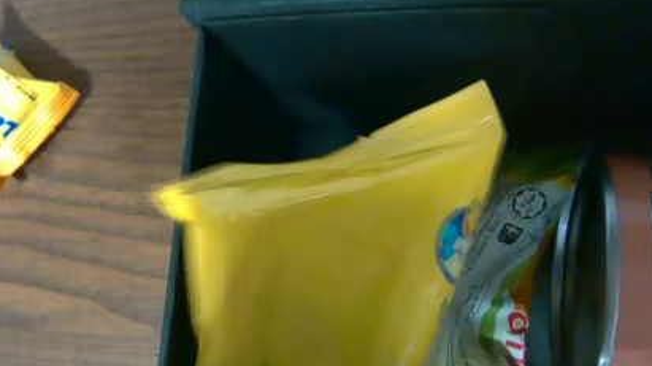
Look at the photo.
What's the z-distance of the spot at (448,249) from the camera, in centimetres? Close to 7.7 centimetres.
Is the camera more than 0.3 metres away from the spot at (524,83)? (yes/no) no
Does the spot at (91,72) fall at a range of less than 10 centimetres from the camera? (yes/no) no
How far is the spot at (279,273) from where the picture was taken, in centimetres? Its depth is about 7.1 centimetres.
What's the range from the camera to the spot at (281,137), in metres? 0.171 metres from the camera.
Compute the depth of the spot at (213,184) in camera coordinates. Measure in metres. Close to 0.073 metres.
